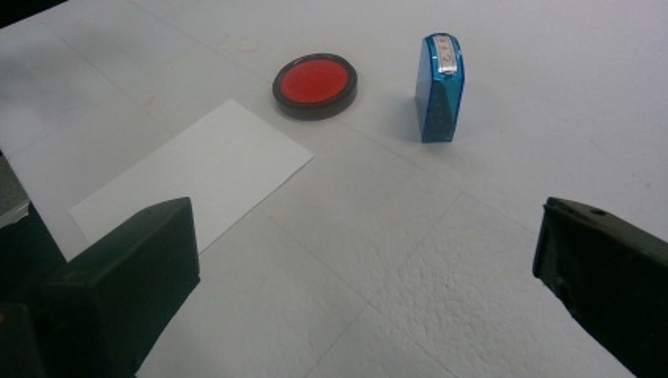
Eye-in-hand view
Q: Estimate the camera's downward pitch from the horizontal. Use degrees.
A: 55 degrees
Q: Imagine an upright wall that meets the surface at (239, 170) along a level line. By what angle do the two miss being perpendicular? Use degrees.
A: 1 degree
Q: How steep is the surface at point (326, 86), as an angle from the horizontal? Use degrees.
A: 2 degrees
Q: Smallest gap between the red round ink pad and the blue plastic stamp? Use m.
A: 0.046 m
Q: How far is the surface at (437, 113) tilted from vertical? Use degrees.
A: 2 degrees
